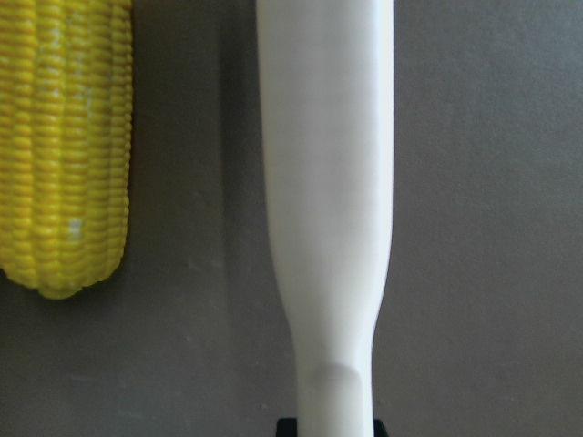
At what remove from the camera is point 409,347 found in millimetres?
233

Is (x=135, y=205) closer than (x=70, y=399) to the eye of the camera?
Yes

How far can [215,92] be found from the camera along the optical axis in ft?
0.632

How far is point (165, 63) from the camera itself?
0.617 ft

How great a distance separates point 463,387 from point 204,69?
221 millimetres

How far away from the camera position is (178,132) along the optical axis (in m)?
0.196

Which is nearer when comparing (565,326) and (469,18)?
(469,18)

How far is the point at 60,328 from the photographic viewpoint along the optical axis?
0.706 ft

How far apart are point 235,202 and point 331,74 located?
114 mm

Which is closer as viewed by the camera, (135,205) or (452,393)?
(135,205)

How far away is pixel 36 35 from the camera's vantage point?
0.452 feet

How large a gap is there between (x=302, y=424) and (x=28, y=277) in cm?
11.5

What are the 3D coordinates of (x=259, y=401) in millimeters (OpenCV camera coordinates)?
(-19, 103, 234)

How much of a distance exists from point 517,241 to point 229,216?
151mm

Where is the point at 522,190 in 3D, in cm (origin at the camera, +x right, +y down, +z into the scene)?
(11.7, -1.3, 21.4)

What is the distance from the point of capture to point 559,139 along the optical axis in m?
0.209

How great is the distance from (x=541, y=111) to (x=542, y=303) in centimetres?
10.4

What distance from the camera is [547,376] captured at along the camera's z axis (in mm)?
244

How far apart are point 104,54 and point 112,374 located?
0.162m

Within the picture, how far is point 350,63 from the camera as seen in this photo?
10.2 cm

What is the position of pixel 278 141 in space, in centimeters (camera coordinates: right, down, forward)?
(-0.4, -1.9, 10.8)

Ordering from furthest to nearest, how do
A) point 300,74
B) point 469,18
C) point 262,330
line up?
point 262,330 > point 469,18 > point 300,74

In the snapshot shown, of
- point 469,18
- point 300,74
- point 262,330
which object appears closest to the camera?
point 300,74
